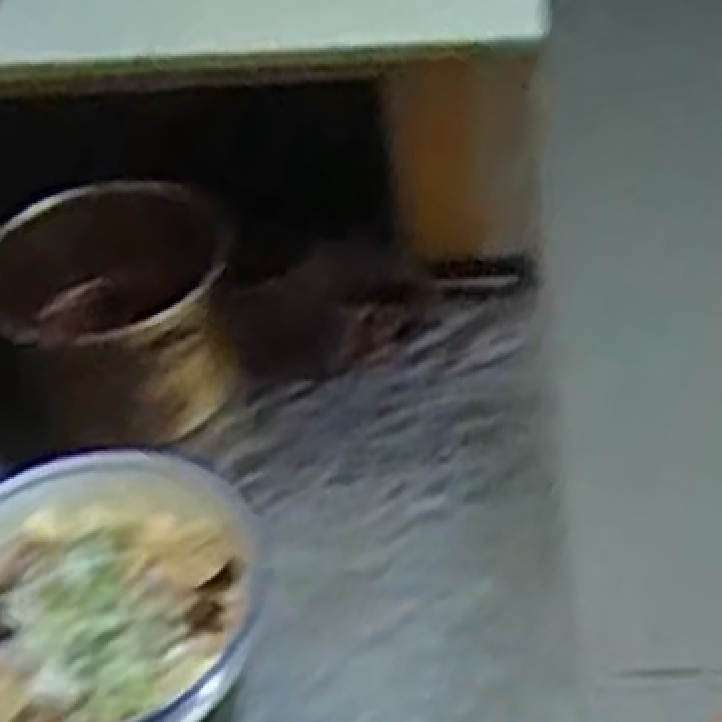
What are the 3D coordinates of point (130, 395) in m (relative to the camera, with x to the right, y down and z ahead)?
(-0.154, 0.023, 0.953)

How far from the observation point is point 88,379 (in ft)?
3.08

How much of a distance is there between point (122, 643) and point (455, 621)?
0.20 meters

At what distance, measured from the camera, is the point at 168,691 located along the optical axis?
76.5 cm

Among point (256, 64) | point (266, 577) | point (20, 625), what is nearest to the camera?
point (20, 625)

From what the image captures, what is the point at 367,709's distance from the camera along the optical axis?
0.81m

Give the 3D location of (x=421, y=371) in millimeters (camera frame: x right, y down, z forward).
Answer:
(43, 8, 1008)

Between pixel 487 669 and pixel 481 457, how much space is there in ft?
0.56

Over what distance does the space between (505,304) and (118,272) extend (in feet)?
0.94

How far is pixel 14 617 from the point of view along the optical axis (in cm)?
77.9

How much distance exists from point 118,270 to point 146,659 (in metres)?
0.31

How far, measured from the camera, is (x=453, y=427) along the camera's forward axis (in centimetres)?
97.7

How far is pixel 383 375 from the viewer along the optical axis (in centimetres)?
99.5

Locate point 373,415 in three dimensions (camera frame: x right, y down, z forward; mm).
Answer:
(9, 38, 981)

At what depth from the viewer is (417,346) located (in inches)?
40.01

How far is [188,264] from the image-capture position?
100.2 centimetres

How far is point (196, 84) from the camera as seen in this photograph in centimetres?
98.8

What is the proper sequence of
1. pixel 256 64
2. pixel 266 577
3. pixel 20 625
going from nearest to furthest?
1. pixel 20 625
2. pixel 266 577
3. pixel 256 64

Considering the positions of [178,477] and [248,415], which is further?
[248,415]

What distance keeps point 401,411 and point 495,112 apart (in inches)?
8.39

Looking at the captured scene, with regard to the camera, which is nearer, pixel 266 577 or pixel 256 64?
pixel 266 577

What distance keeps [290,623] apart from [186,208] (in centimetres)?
31.7
